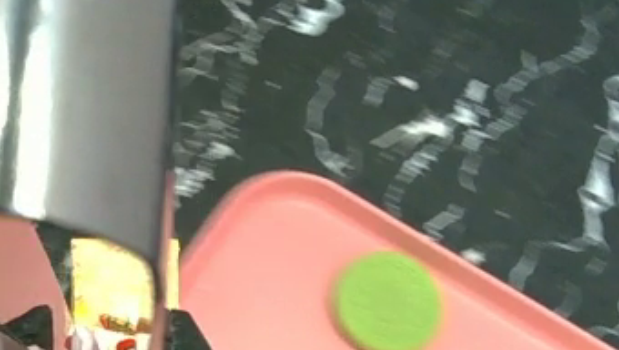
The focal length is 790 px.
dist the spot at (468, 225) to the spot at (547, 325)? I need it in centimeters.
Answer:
5.3 centimeters.
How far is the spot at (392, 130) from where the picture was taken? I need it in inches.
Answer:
14.9 inches.
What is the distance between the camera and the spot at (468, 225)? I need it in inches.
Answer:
14.3 inches.
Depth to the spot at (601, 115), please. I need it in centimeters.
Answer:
40.4 centimeters.
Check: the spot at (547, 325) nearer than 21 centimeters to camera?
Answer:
No.
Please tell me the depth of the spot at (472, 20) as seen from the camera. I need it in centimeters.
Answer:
41.9 centimeters.
